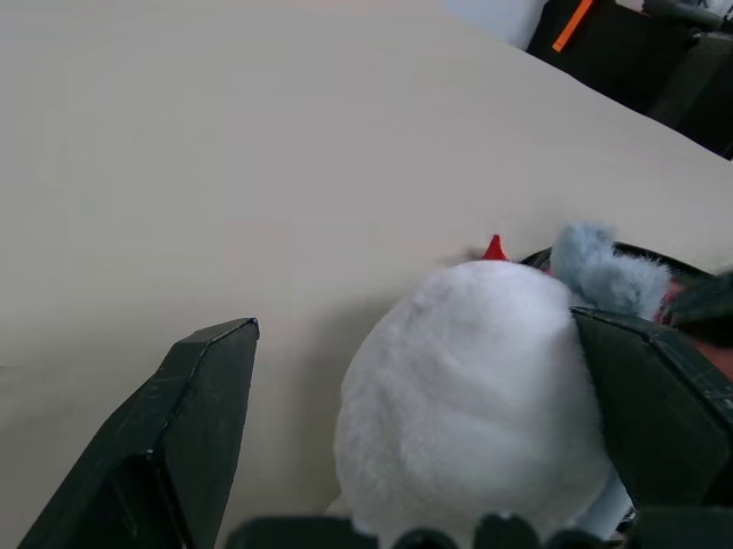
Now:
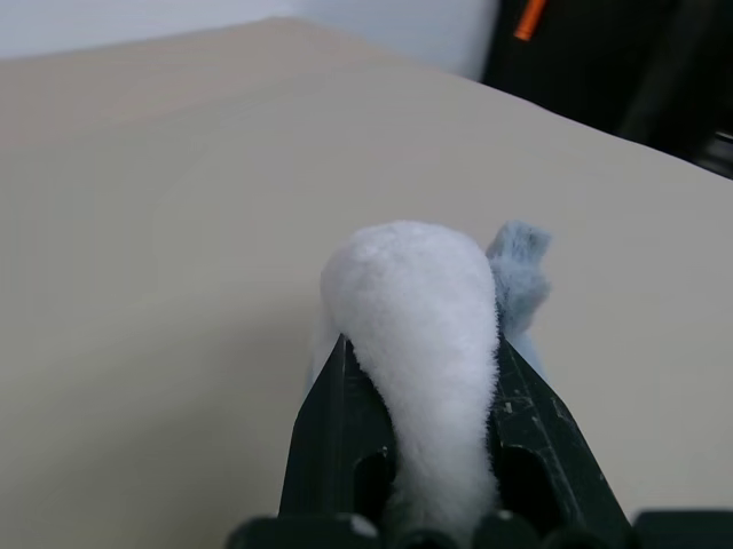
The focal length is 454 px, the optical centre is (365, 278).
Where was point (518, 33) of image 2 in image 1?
[554, 45]
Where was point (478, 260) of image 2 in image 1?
moved
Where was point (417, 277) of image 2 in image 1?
moved
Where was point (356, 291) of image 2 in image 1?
moved
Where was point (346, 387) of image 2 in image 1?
on the gripper
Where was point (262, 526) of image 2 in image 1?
on the gripper
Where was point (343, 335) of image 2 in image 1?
on the gripper
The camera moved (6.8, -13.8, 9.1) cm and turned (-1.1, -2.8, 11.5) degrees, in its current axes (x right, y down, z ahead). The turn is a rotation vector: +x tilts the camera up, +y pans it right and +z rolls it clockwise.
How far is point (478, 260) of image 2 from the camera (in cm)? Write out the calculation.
In image 1: it moved, so can't triangulate
Depth ≈ 8.2 cm
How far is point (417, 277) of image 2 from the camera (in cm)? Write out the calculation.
In image 1: it moved, so can't triangulate
Depth ≈ 7.3 cm
